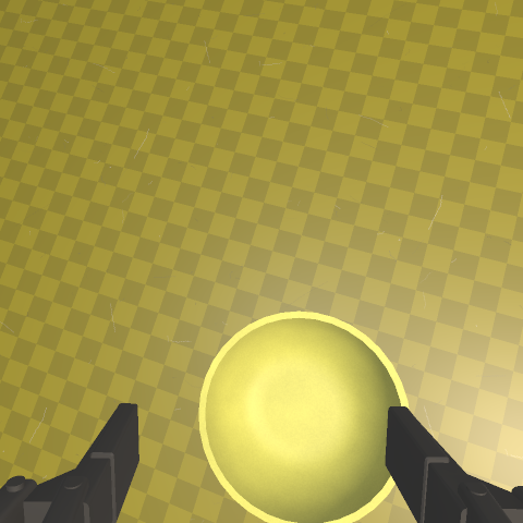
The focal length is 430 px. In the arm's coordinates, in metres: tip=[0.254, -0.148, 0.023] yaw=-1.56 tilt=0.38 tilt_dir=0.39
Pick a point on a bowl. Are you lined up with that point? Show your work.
Bowl: at (300, 418)
Where the gripper would land: (271, 414)
Gap right in the image ≈ 0.014 m
Gap up in the image ≈ -0.002 m
Image right, in the arm's axes = (cos(yaw), sin(yaw)) = (cos(-1.56), sin(-1.56)) = (0.011, -1.000)
Image up, in the arm's axes = (-sin(yaw), cos(yaw)) = (1.000, 0.011)
Move = gap right × image right + gap up × image up = 0.014 × (0.011, -1.000) + (-0.002) × (1.000, 0.011) = (-0.002, -0.014) m
Target = tip + move = (0.254, -0.148) + (-0.002, -0.014) = (0.252, -0.162) m
Distance to move = √((-0.002)² + (-0.014)²) = 0.014 m
Lined up (within 0.02 m)? 0.014 < 0.02, so yes
